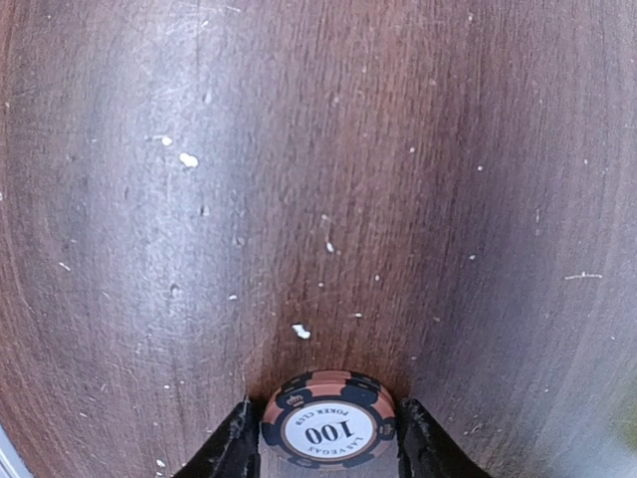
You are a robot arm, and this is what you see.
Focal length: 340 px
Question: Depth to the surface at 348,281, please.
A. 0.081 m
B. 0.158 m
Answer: A

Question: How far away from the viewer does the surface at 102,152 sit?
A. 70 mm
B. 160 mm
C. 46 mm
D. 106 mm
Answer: A

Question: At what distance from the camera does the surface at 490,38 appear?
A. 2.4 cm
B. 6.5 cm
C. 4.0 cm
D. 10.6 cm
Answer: B

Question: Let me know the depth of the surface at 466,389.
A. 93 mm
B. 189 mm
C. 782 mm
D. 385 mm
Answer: A

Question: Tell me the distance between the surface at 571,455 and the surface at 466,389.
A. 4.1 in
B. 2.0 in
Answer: A

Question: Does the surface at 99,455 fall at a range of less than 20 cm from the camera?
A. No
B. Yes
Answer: B

